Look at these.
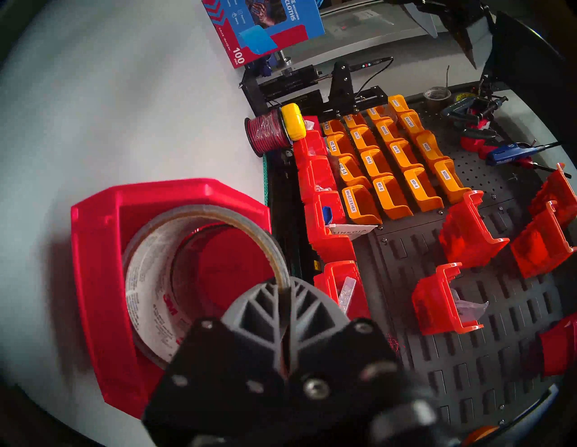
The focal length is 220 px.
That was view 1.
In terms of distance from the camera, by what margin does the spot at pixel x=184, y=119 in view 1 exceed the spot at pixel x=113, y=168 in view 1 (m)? 0.111 m
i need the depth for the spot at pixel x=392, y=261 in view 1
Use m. 0.495 m
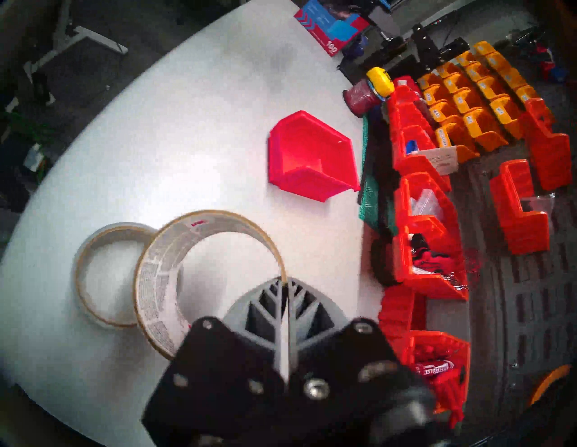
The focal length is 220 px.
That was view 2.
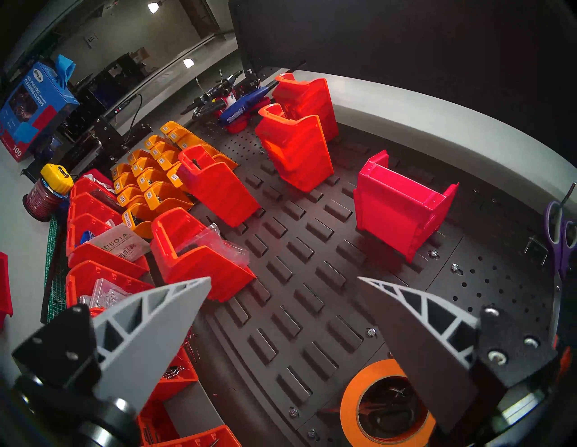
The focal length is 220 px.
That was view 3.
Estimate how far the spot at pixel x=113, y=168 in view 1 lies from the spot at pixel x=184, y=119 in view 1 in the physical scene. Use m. 0.143 m
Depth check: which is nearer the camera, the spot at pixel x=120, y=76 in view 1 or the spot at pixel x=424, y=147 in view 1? The spot at pixel x=120, y=76 in view 1
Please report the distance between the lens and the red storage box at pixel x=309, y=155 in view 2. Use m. 0.421 m
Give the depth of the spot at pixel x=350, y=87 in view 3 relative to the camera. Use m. 0.816 m
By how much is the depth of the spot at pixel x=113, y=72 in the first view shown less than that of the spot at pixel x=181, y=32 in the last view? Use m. 3.336 m
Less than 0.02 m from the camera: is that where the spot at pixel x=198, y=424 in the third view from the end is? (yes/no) No
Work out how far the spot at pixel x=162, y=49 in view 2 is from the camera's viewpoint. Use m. 1.268 m
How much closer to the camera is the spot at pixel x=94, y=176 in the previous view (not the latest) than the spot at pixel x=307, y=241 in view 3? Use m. 0.193 m
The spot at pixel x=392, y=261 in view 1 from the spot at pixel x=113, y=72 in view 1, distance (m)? 0.573 m
